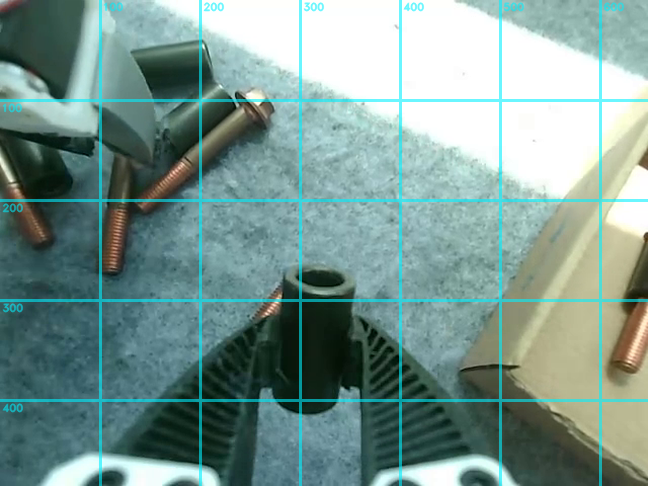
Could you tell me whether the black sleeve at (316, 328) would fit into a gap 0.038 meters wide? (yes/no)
Yes.
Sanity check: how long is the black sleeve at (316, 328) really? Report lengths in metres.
0.039 meters.
